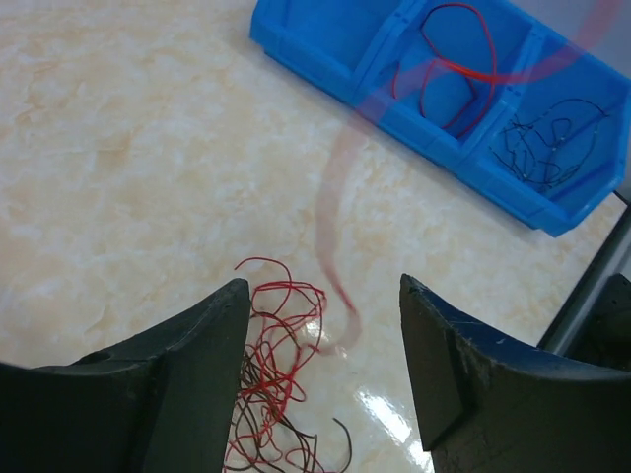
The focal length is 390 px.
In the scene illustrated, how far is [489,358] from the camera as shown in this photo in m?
0.073

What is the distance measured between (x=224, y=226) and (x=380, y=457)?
0.259 metres

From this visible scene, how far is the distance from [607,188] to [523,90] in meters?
0.145

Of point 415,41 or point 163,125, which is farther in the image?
point 415,41

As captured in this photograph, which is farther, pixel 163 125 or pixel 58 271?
pixel 163 125

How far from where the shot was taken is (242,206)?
0.404 metres

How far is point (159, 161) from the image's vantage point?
400mm

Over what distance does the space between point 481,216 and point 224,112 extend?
0.342m

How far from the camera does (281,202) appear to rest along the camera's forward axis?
0.418 metres

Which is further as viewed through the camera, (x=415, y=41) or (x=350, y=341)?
(x=415, y=41)

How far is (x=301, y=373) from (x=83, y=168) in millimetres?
289

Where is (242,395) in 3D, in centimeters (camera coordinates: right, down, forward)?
(-6.7, 13.4, 32.5)

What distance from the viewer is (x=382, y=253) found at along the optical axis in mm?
425

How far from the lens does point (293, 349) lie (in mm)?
356

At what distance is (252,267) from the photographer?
37.9 centimetres

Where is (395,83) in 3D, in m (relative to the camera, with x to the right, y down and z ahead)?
(0.107, -0.220, 0.548)

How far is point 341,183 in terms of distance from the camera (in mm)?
451

